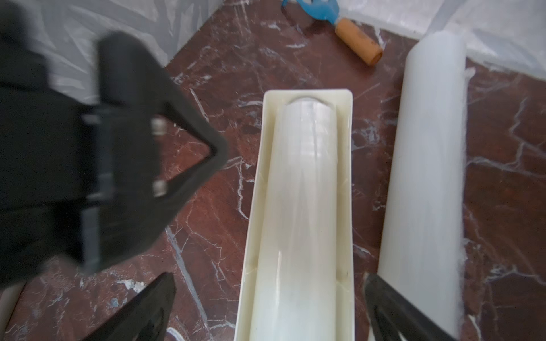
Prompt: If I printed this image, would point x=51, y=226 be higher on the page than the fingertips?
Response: yes

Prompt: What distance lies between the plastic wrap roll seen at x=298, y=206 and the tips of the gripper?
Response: 0.07 metres

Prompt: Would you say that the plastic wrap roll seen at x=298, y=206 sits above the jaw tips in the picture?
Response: yes

